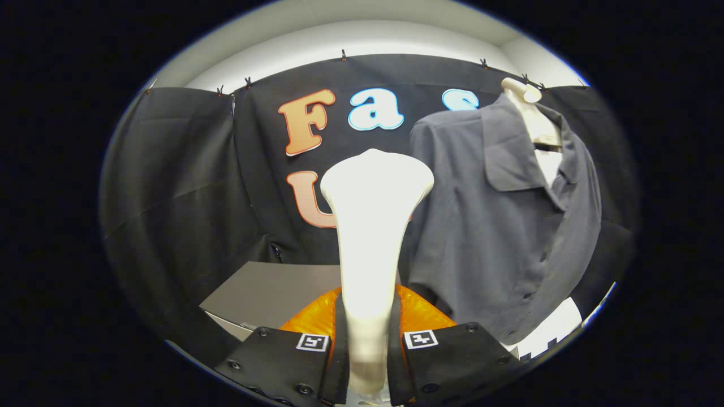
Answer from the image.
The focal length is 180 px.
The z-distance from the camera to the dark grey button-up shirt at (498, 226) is 7.4 inches.
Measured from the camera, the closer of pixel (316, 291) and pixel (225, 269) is pixel (316, 291).
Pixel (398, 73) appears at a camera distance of 26.2 inches.
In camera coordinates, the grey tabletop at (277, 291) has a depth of 14.8 inches.
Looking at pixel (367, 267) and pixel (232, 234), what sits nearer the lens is pixel (367, 267).
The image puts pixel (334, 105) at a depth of 28.8 inches.
